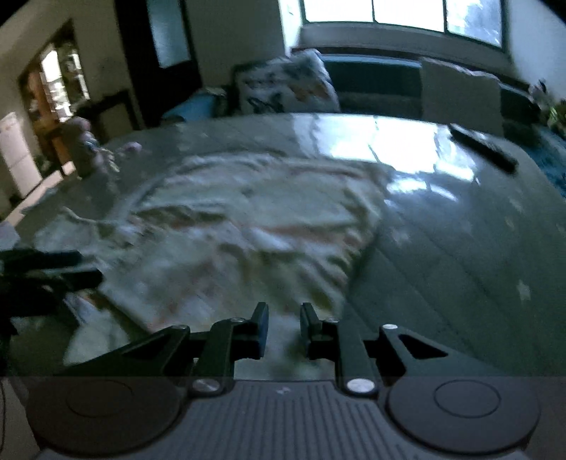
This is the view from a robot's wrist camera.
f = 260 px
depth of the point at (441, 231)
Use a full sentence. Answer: The z-distance from the camera to the point at (441, 231) is 24.2 centimeters.
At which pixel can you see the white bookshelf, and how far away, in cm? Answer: The camera can't see the white bookshelf from here.
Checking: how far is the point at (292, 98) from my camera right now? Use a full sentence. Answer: The picture puts the point at (292, 98) at a depth of 143.7 centimeters.
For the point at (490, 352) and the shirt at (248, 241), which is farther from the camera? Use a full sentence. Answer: Checking the point at (490, 352) against the shirt at (248, 241), the farther from the camera turns out to be the shirt at (248, 241).
